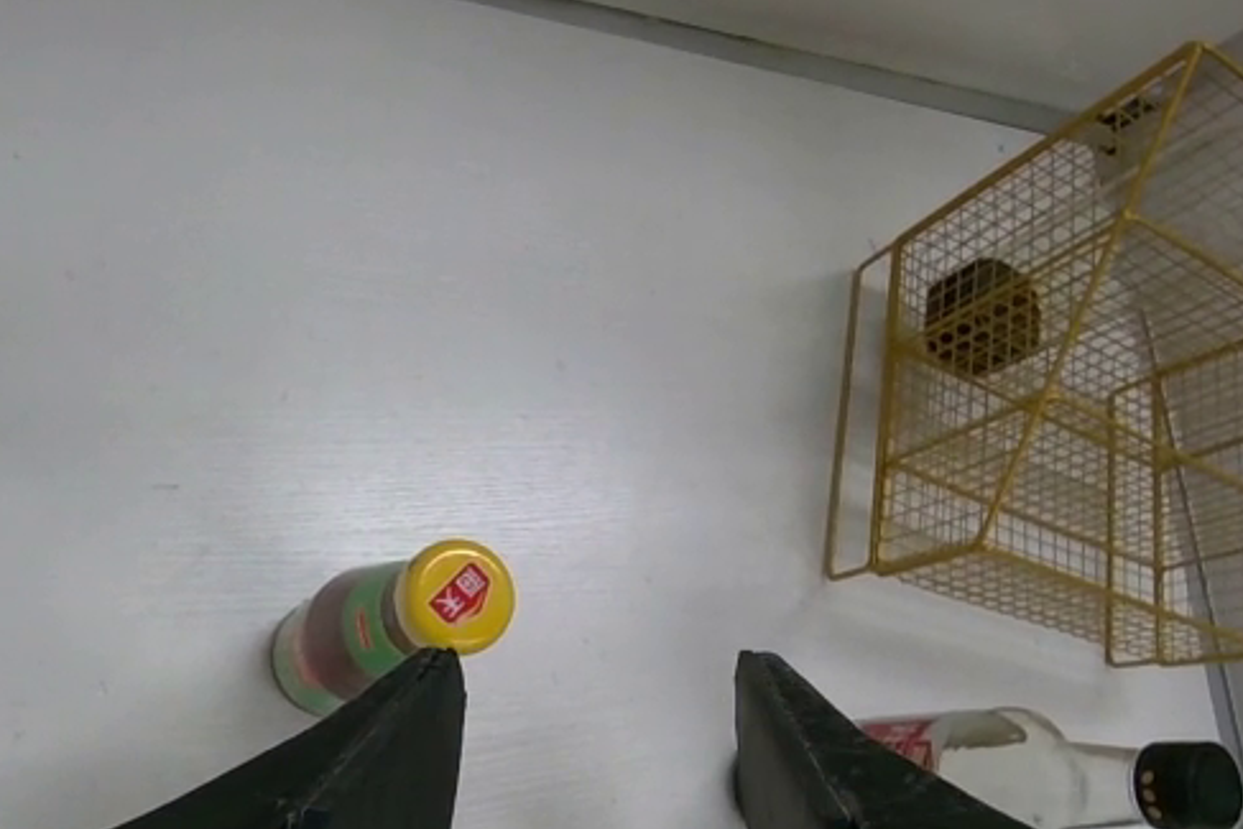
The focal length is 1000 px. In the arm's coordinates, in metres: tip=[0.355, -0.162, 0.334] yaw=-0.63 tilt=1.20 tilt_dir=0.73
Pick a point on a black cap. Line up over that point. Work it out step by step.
Black cap: at (1188, 781)
Spot straight below the gripper: (269, 772)
Offset right in the image ≈ 0.254 m
Offset up in the image ≈ -0.011 m
Image right, in the arm's axes = (cos(yaw), sin(yaw)) = (cos(-0.63), sin(-0.63)) = (0.808, -0.589)
Image up, in the arm's axes = (-sin(yaw), cos(yaw)) = (0.589, 0.808)
Move = offset right × image right + offset up × image up = 0.254 × (0.808, -0.589) + (-0.011) × (0.589, 0.808) = (0.199, -0.158) m
Goal = tip + move = (0.355, -0.162) + (0.199, -0.158) = (0.554, -0.320) m
Distance to move = √(0.199² + (-0.158)²) = 0.254 m
Lined up already (within 0.02 m)? 0.254 ≥ 0.02, so no
